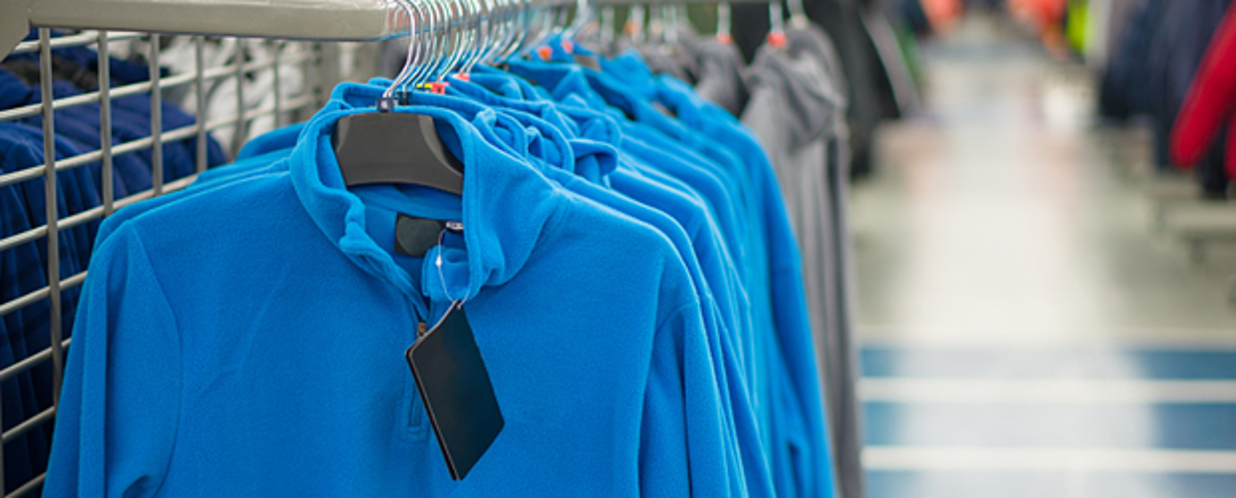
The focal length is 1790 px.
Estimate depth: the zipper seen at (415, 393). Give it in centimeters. 139.1 cm
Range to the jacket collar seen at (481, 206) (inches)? 53.7 in
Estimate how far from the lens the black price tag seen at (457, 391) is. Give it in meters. 1.349 m
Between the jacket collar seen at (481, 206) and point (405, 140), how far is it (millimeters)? 83 mm
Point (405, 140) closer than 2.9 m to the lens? yes
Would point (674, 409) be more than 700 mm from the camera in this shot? yes
